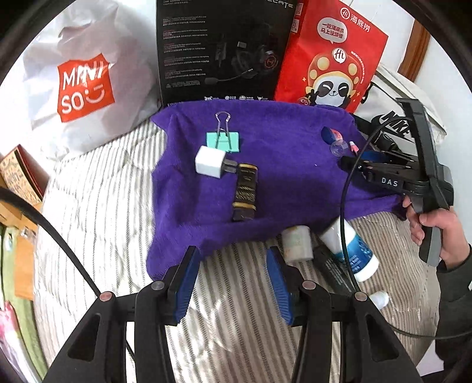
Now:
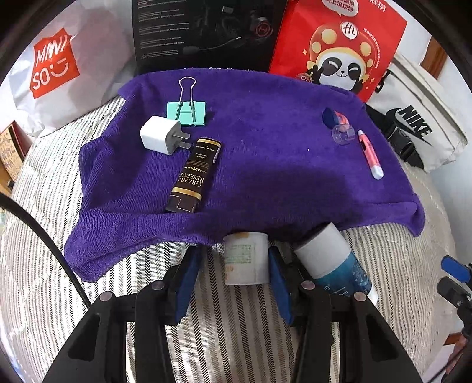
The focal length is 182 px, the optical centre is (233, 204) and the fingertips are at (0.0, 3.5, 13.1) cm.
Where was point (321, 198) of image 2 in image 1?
[330, 200]
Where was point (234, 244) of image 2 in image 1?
[289, 235]
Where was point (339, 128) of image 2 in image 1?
[336, 144]
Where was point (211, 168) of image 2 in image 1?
[255, 187]
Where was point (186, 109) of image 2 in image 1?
[223, 139]
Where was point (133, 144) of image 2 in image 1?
[189, 170]
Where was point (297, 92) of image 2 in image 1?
[301, 116]
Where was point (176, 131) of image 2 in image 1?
[224, 159]
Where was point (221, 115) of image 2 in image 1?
[248, 141]
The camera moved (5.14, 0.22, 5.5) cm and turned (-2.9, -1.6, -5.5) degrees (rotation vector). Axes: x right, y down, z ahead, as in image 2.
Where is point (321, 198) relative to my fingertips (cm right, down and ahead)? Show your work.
In image 1: (330, 200)
Lens distortion: too large to triangulate
Depth by eye ≈ 15.3 cm
Right of the camera ≈ 8.2 cm
Down from the camera ≈ -0.6 cm
Offset = (right, down, depth) − fingertips = (8.2, -0.6, 15.3) − (0.0, 3.5, 13.1) = (8.2, -4.1, 2.2) cm
If I closed now, would that point be between the fingertips? no
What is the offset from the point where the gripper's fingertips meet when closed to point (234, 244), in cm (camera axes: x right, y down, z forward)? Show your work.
In image 1: (289, 235)
Lens distortion: small
With the camera's turn undone = (289, 235) rotated by (2.9, 1.6, 5.5) degrees = (291, 231)
Parallax in x = 291 − 234 = 57 px
Pixels from centre = 291 − 233 = 58 px
Depth = (focal length × move right − pixels from centre × move ahead) / parallax = (182 × 5.14 − 58 × 5.5) / 57 = (935.48 − 319) / 57 = 616.48 / 57 = 10.8 cm
Right of the camera = (x − centre x) × depth / focal length = (234 − 233) × 10.8 / 182 = 0.1 cm
Down from the camera = (y − centre y) × depth / focal length = (244 − 204) × 10.8 / 182 = 2.4 cm
Offset = (right, down, depth) − fingertips = (0.1, 2.4, 10.8) − (0.0, 3.5, 13.1) = (0.1, -1.1, -2.3) cm
If I closed now, would that point be between the fingertips? maybe
